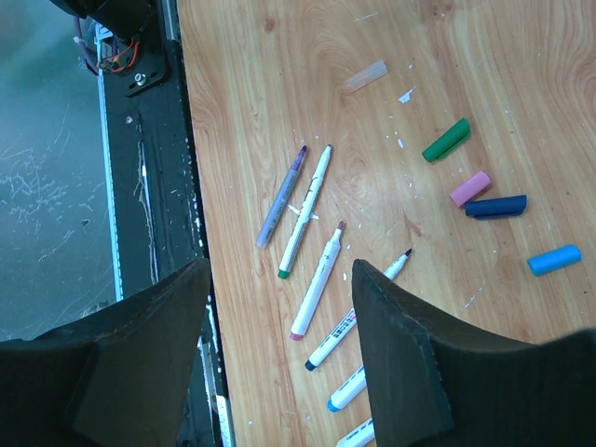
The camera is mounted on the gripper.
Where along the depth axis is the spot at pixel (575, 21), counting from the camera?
27.4 centimetres
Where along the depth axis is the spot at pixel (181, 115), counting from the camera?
41.7 centimetres
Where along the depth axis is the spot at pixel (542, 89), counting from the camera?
27.6 centimetres
